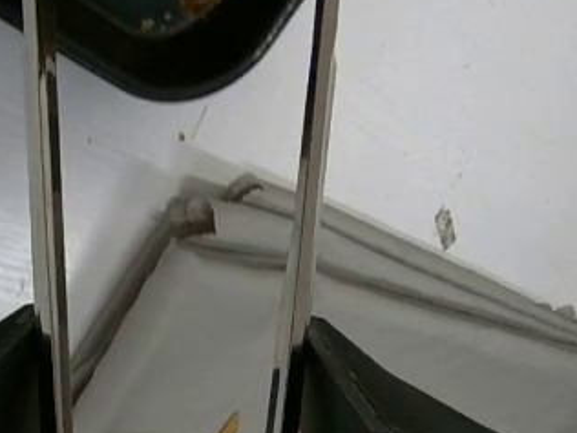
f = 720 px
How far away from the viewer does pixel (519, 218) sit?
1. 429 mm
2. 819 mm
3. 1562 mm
1.
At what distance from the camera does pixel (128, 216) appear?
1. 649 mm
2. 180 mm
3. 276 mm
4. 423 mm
3.
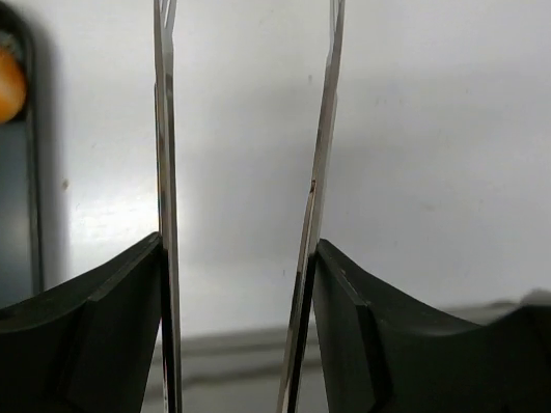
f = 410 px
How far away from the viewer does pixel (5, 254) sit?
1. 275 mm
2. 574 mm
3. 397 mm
1.
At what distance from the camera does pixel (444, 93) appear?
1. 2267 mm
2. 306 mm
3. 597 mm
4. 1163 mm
2.
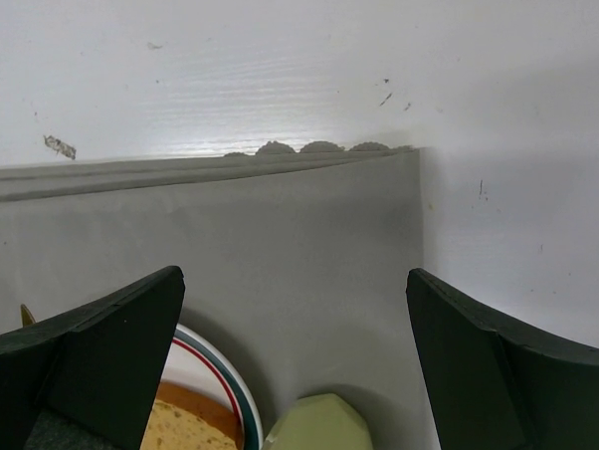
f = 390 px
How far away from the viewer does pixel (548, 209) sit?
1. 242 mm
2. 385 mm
1.
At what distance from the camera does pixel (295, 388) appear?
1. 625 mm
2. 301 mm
2.
